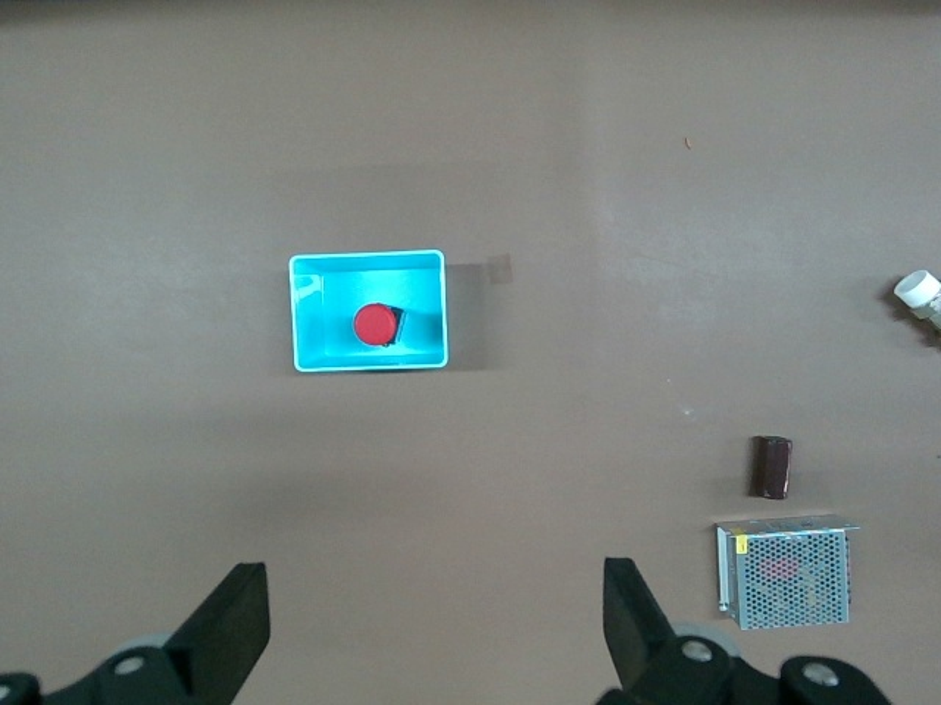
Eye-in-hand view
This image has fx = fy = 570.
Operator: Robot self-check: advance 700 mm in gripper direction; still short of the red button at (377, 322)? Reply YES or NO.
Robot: NO
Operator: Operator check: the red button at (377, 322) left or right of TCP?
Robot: left
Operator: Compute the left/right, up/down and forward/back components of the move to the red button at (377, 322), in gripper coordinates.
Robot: left: 79 mm / up: 64 mm / forward: 361 mm
